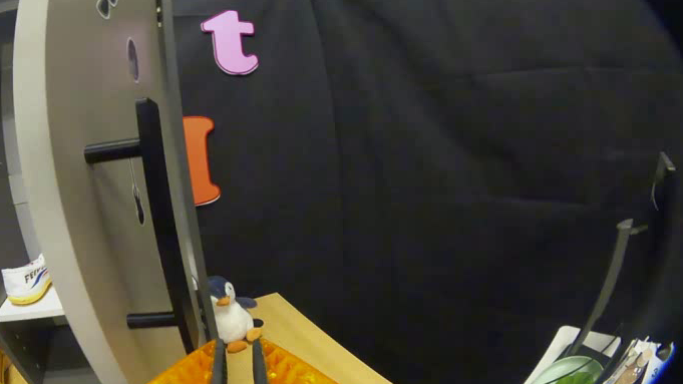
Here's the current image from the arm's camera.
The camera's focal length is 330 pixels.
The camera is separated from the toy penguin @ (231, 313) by 65.9 cm.
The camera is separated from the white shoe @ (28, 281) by 29.5 cm.
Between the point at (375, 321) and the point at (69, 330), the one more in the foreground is the point at (69, 330).
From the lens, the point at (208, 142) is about 80.3 cm away.
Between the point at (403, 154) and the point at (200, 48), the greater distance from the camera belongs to the point at (403, 154).
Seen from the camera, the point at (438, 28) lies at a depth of 79.4 cm.
